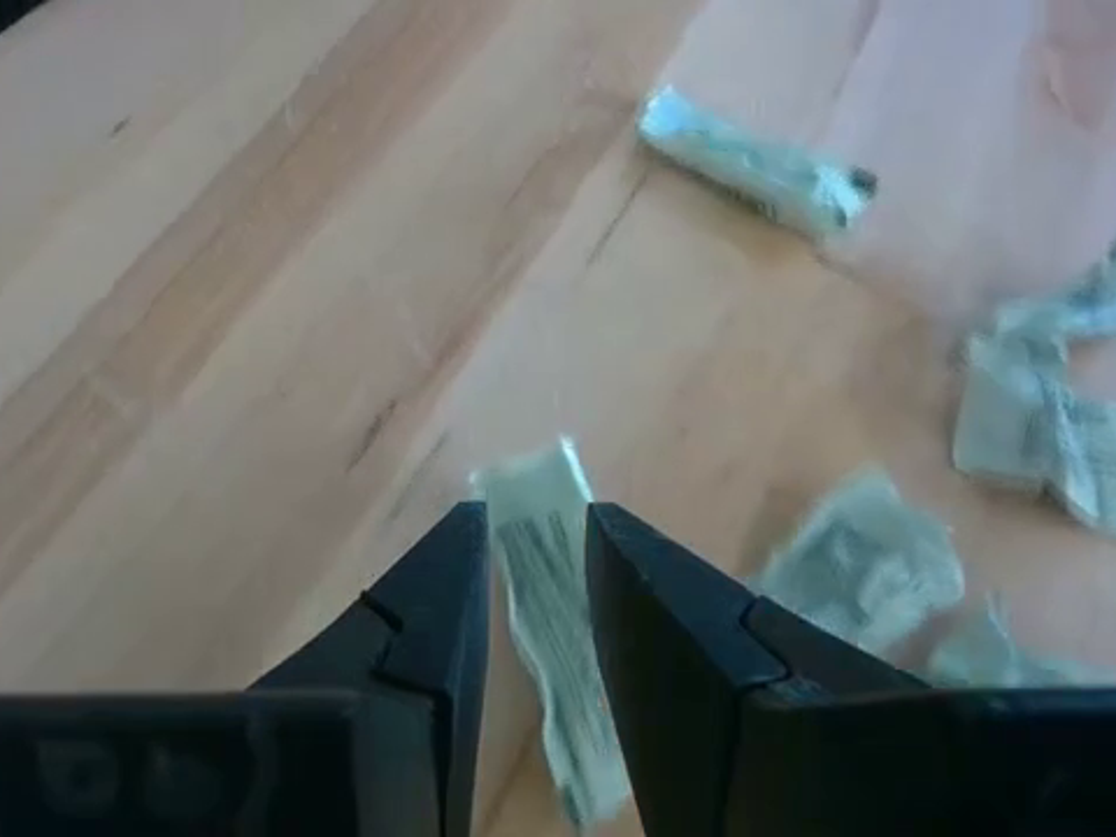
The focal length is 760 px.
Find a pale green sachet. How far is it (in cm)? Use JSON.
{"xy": [807, 194], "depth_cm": 17.8}
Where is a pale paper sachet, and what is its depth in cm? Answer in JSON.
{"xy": [866, 570], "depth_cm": 13.9}
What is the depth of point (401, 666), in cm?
6.3
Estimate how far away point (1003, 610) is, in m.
0.147
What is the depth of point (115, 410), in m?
0.146
